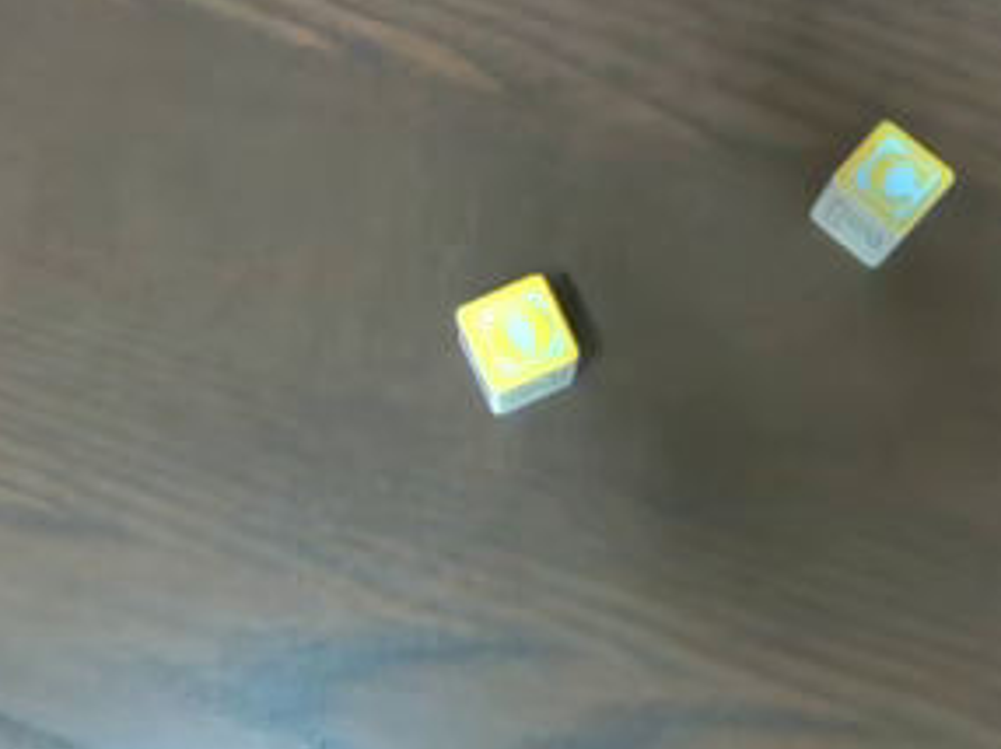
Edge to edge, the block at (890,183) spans 0.039 m.
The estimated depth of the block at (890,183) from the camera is 0.362 m.
